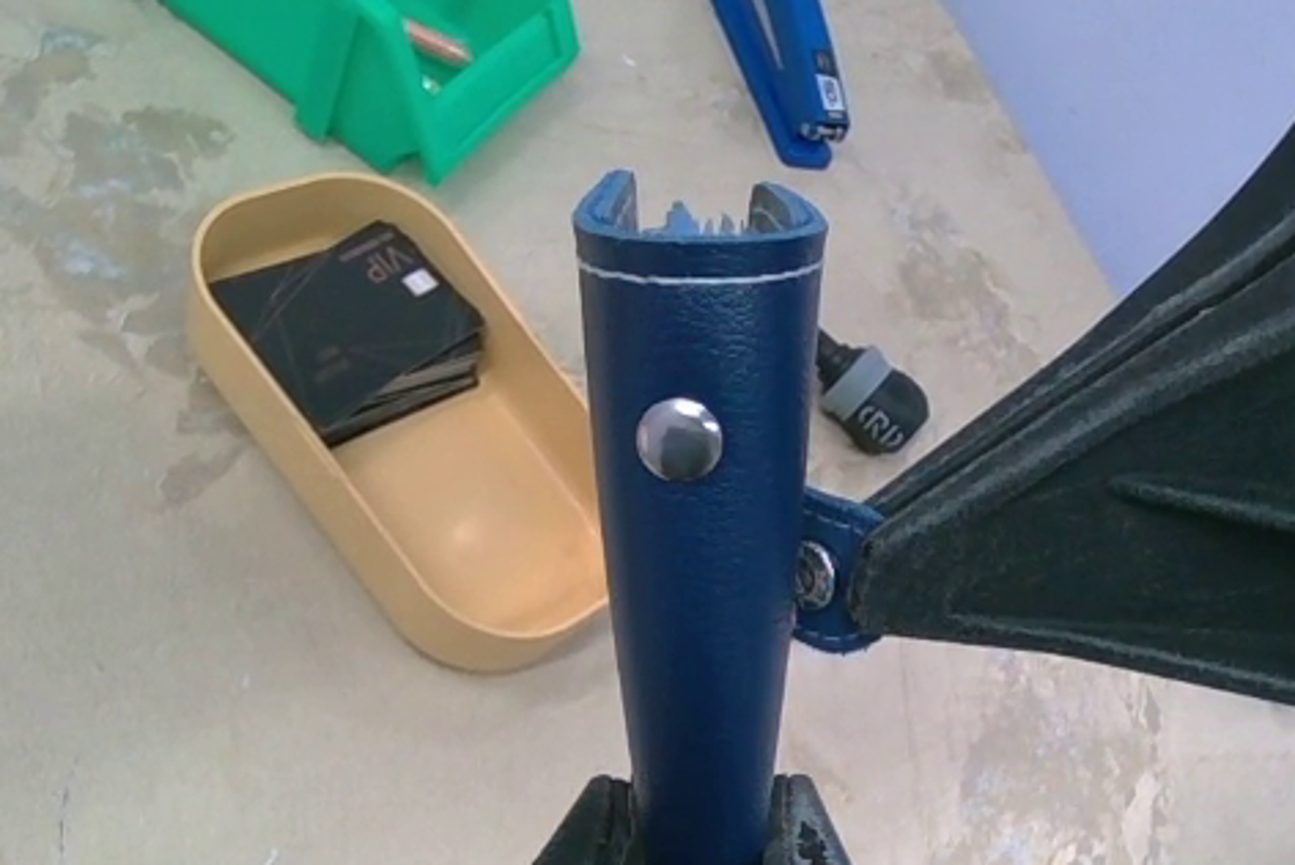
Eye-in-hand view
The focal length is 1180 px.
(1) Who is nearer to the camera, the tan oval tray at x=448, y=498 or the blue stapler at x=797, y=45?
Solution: tan oval tray
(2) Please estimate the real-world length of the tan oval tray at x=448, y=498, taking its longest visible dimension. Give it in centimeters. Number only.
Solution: 19.1
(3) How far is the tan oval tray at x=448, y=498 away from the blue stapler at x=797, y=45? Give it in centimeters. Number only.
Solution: 33.3
